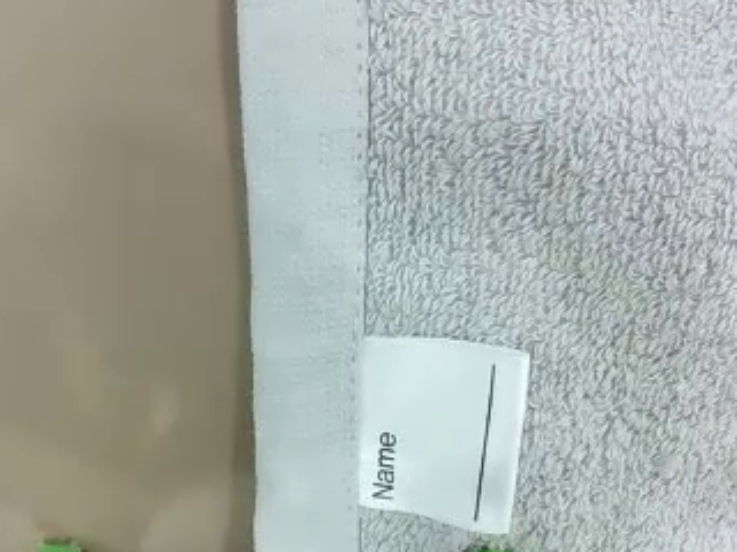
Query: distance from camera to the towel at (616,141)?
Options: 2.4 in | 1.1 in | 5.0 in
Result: 5.0 in
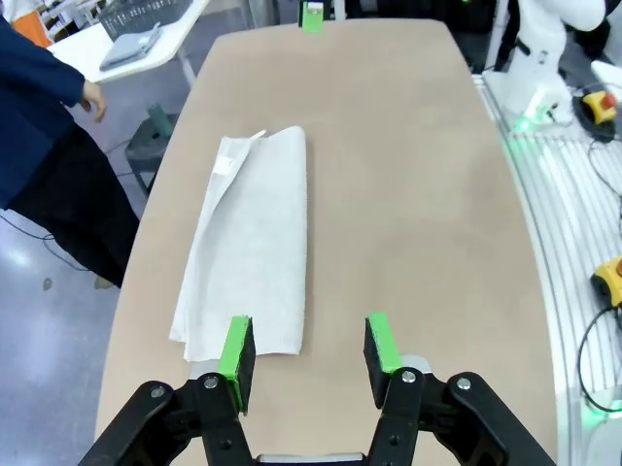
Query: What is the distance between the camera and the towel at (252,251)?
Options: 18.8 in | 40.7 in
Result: 18.8 in
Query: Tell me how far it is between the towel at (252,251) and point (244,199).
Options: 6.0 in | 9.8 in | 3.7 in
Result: 3.7 in
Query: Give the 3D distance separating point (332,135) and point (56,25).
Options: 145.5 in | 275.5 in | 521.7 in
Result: 145.5 in
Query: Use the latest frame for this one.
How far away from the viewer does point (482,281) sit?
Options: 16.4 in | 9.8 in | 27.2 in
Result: 16.4 in
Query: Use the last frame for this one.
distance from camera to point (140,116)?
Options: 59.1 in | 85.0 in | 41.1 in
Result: 85.0 in
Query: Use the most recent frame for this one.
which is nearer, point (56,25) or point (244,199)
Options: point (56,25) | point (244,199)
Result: point (244,199)
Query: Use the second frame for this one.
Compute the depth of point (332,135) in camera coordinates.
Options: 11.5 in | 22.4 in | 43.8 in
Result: 22.4 in
